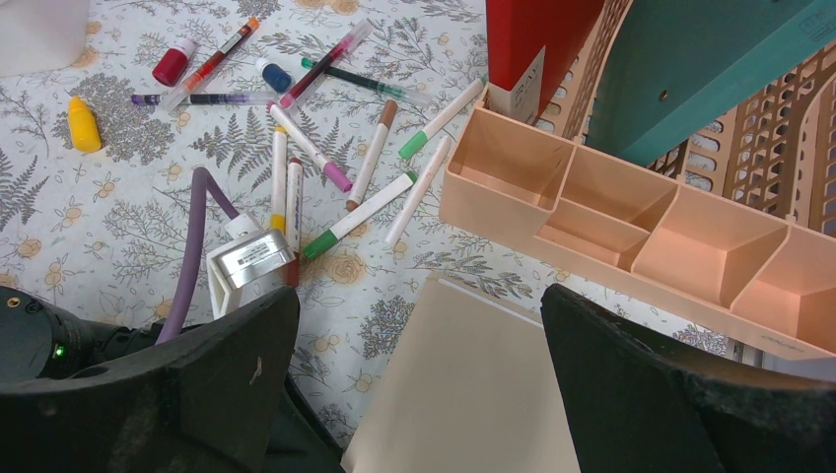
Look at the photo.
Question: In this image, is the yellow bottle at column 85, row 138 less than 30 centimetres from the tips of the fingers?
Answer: No

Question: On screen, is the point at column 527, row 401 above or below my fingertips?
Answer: Below

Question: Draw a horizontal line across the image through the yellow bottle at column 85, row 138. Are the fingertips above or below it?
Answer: Below

